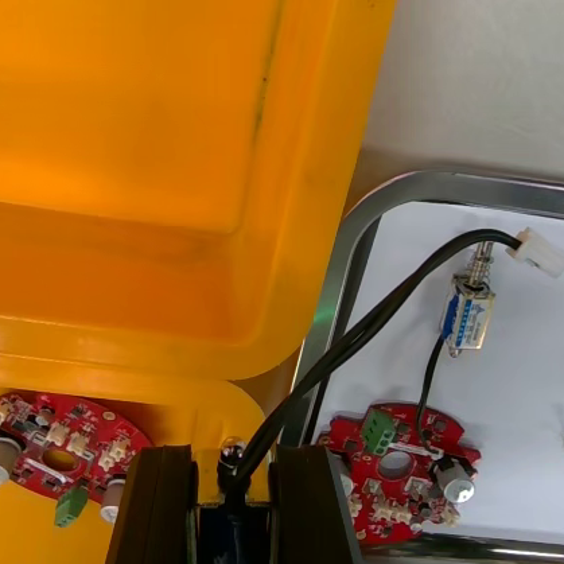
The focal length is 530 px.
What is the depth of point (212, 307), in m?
0.18
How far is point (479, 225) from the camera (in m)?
0.22
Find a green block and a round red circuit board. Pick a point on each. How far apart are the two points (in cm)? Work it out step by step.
Green block: pixel (377, 431), depth: about 25.8 cm
Round red circuit board: pixel (397, 493), depth: about 28.1 cm
Gap across the image: about 4.6 cm
Depth gap = 28.1 - 25.8 = 2.3 cm
Total distance = sqrt(gap across the image^2 + depth gap^2) = sqrt(4.6^2 + 2.3^2) = 5.1 cm
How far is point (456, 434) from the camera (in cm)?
27.2
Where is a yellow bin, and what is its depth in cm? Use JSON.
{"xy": [148, 93], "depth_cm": 19.9}
